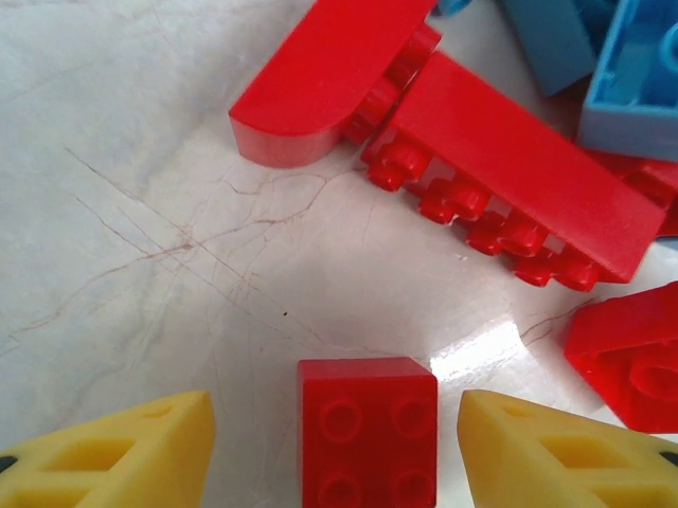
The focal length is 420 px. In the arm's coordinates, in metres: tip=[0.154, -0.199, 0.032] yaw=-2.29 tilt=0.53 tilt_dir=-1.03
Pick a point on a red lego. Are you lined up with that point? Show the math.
Red lego: at (368, 428)
Where the gripper would land: (336, 412)
Offset right in the image ≈ 0.007 m
Offset up in the image ≈ -0.003 m
Image right, in the arm's axes = (cos(yaw), sin(yaw)) = (cos(-2.29), sin(-2.29)) = (-0.659, -0.752)
Image up, in the arm's axes = (-sin(yaw), cos(yaw)) = (0.752, -0.659)
Move = offset right × image right + offset up × image up = 0.007 × (-0.659, -0.752) + (-0.003) × (0.752, -0.659) = (-0.007, -0.003) m
Target = tip + move = (0.154, -0.199) + (-0.007, -0.003) = (0.147, -0.202) m
Distance to move = √((-0.007)² + (-0.003)²) = 0.008 m
Lined up (within 0.02 m)? 0.008 < 0.02, so yes
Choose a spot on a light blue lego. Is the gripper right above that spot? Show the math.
Light blue lego: at (629, 115)
Where the gripper would land: (336, 412)
Offset right in the image ≈ 0.053 m
Offset up in the image ≈ 0.060 m
Image right, in the arm's axes = (cos(yaw), sin(yaw)) = (cos(-2.29), sin(-2.29)) = (-0.659, -0.752)
Image up, in the arm's axes = (-sin(yaw), cos(yaw)) = (0.752, -0.659)
Move = offset right × image right + offset up × image up = 0.053 × (-0.659, -0.752) + 0.060 × (0.752, -0.659) = (0.010, -0.079) m
Target = tip + move = (0.154, -0.199) + (0.010, -0.079) = (0.164, -0.278) m
Distance to move = √(0.010² + (-0.079)²) = 0.080 m
Lined up (within 0.02 m)? 0.080 ≥ 0.02, so no
